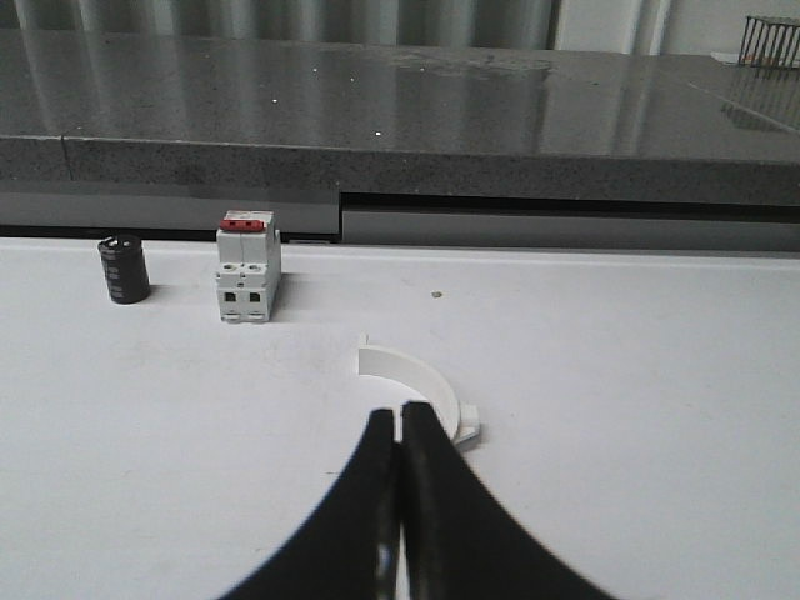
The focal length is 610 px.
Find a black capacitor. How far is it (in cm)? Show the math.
Position in the image: (120, 250)
Opposite edges: (117, 235), (133, 303)
Span in the image = √((133 − 117)² + (303 − 235)²) = 70 px
Physical span ≈ 5.3 cm
Distance = focal length × physical span / span in the image = 610 × 5.3 / 70 = 46.2 cm
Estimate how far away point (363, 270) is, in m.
0.54
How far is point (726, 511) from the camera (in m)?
0.33
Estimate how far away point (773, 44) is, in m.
0.99
